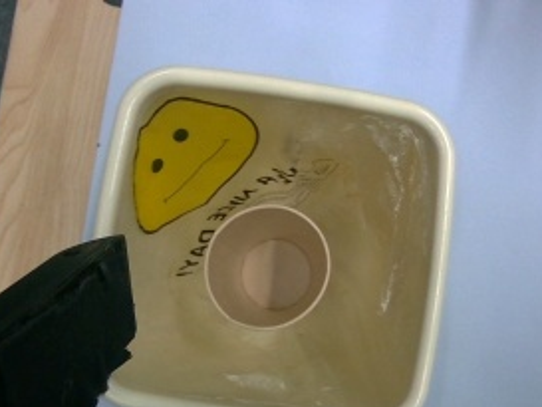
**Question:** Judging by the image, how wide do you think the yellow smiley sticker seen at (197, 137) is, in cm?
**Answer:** Probably around 7.0 cm.

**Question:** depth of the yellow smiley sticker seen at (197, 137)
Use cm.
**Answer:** That's 23.2 cm.

